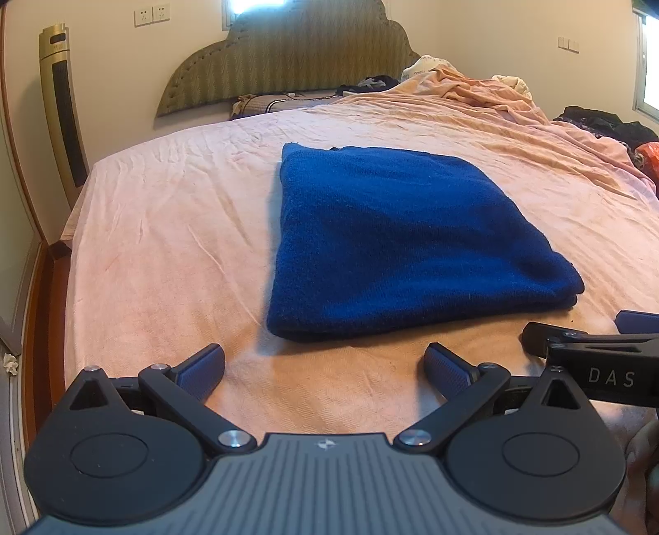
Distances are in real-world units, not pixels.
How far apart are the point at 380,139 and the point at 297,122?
197 millimetres

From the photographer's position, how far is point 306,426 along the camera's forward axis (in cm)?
11.2

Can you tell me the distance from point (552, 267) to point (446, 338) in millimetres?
101

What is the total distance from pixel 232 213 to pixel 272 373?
161 millimetres

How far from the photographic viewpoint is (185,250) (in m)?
0.208

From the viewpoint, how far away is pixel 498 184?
13.12 inches

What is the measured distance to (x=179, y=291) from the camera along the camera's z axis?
173 millimetres

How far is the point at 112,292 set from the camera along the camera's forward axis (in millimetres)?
168

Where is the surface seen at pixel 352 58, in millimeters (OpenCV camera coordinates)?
(169, -1290, 1525)

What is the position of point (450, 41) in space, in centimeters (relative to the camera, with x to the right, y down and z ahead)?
(98.9, -180.7, 175.0)

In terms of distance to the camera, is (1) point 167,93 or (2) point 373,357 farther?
(1) point 167,93

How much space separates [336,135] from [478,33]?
7.229ft

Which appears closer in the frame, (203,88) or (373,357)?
(373,357)

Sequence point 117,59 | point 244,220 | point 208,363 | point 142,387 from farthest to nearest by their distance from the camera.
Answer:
point 117,59 > point 244,220 > point 208,363 > point 142,387

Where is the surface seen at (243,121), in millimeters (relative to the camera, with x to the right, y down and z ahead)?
(-178, -333, 604)

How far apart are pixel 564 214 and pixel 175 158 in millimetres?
535

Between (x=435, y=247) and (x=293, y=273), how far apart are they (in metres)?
0.094

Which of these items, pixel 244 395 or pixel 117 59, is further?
pixel 117 59

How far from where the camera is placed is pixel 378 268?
0.171 m

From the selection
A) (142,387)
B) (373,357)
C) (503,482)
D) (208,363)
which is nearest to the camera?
(503,482)

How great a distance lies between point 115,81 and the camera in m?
0.906

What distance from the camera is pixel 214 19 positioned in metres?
1.012

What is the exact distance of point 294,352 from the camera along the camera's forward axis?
0.143m
